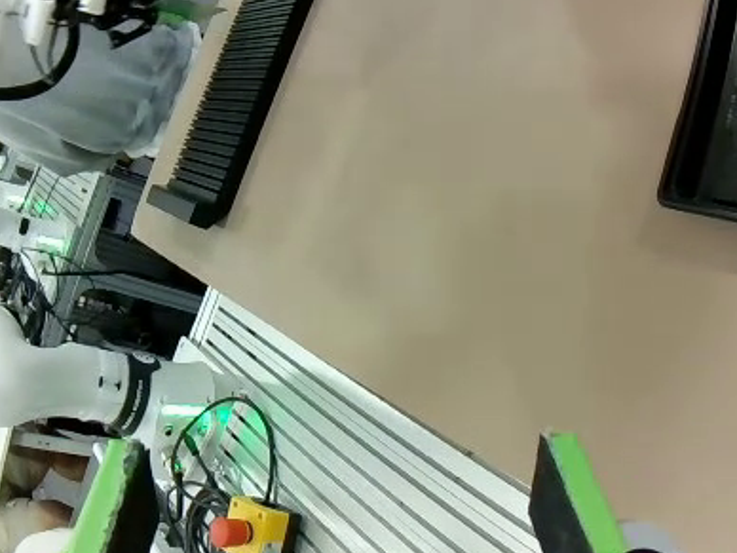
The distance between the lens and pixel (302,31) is 85.0 cm.
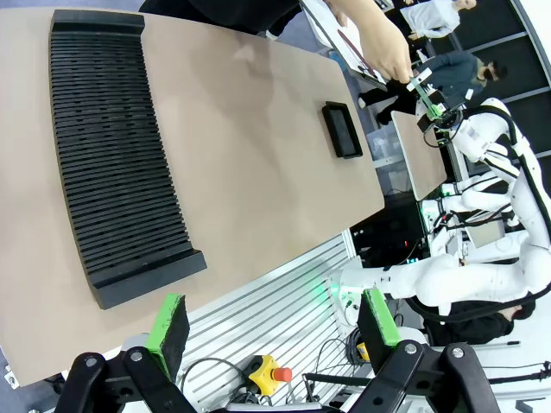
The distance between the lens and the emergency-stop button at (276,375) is 67.9 cm.
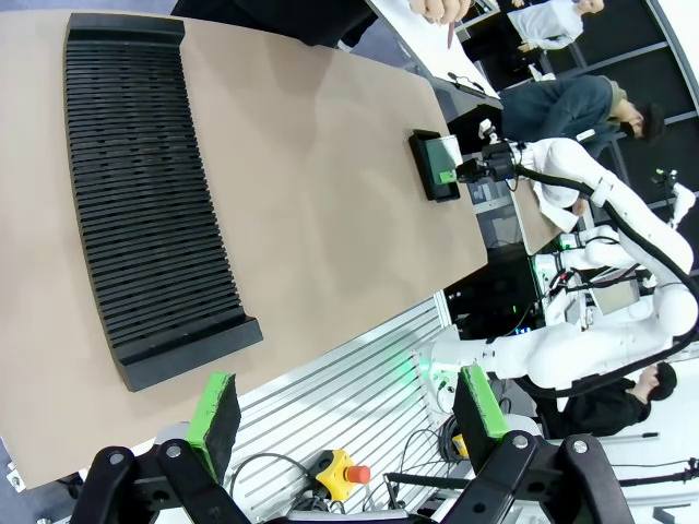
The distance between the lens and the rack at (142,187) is 42.7 cm.
